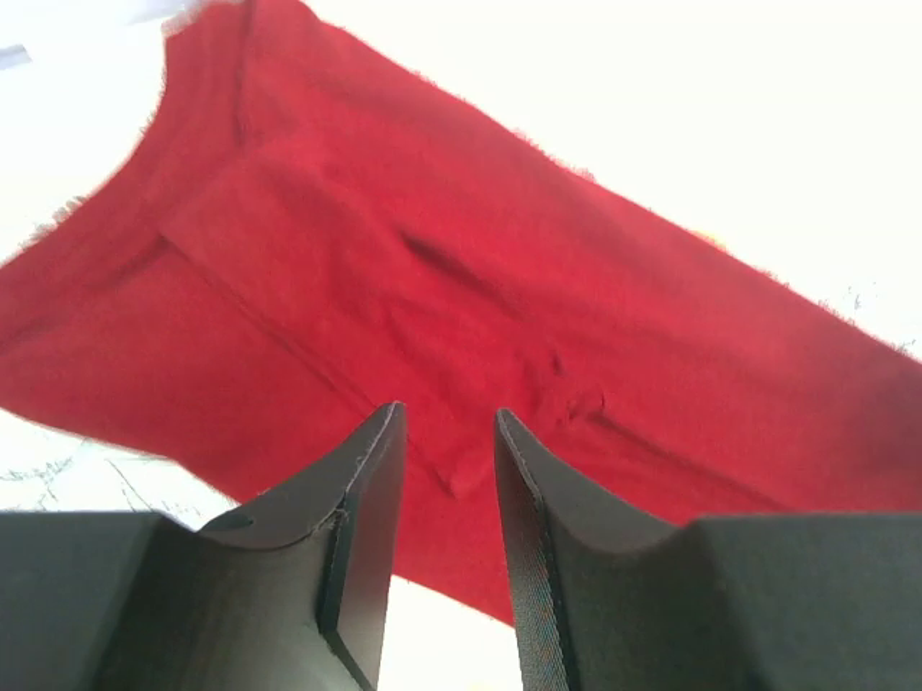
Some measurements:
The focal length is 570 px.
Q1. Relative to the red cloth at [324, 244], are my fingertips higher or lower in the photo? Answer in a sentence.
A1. In the photo, the fingertips appear lower than the red cloth at [324, 244].

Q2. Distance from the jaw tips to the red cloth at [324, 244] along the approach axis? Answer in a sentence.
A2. To be level with the red cloth, the gripper must still advance 13.4 cm.

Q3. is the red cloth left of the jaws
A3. Yes.

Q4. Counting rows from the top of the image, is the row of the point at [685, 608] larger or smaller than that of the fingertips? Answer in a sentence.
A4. The row number is larger for the point at [685, 608].

